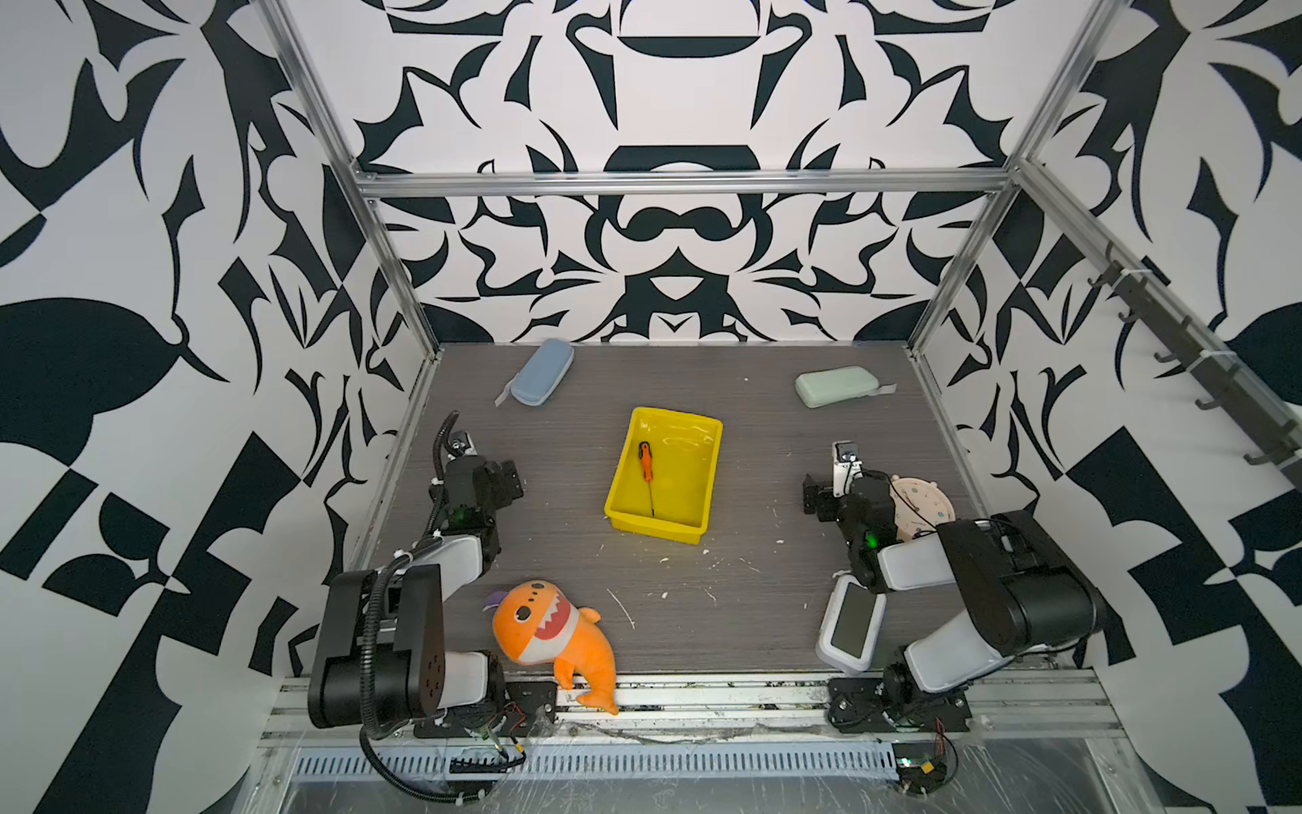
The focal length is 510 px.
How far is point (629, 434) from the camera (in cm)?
98.9
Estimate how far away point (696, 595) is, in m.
0.863
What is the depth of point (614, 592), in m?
0.864
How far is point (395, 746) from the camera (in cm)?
72.5
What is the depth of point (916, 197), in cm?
99.6
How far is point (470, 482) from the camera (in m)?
0.708
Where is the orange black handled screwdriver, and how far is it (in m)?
(645, 449), 1.021 m
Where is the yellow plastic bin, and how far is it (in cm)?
(685, 449), 104.7 cm
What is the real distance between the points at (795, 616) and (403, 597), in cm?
61.0
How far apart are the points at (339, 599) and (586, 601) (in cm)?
46.4
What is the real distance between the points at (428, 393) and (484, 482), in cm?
55.3
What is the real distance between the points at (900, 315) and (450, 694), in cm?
115.8
